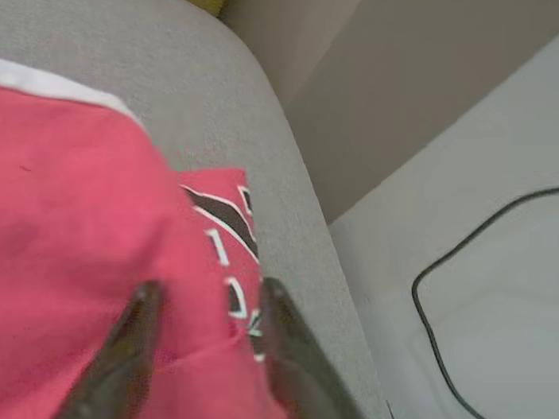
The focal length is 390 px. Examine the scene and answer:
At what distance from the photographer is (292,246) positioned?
24.5 centimetres

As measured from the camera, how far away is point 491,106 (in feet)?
1.573

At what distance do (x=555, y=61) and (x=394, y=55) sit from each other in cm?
16.2

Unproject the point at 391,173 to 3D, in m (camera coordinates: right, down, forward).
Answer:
(0.141, -0.044, 0.551)

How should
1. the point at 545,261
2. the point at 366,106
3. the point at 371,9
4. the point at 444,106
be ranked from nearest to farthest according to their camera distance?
1. the point at 371,9
2. the point at 545,261
3. the point at 366,106
4. the point at 444,106

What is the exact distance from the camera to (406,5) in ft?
1.141

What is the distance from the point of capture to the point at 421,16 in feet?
1.184

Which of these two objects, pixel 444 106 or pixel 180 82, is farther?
pixel 444 106

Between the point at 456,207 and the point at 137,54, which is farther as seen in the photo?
the point at 456,207

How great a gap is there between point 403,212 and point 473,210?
0.078m

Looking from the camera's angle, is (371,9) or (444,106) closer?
(371,9)

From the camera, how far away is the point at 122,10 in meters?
0.296

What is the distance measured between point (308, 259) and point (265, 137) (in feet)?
0.351

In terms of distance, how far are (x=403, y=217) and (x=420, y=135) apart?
9.6 cm

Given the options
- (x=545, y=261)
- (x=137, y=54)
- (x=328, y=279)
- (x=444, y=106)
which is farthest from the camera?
(x=444, y=106)

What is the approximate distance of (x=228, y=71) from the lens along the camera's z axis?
33.4 cm

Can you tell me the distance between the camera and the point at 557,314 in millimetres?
363

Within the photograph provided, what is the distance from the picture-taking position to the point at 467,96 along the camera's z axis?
1.547 ft

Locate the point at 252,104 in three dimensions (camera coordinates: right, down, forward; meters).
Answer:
(-0.023, -0.082, 0.324)

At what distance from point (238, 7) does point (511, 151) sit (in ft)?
1.069

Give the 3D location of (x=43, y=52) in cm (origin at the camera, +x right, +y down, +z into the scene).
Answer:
(-13.5, -9.2, 21.6)

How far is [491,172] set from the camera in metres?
0.470

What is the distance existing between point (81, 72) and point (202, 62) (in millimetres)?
113
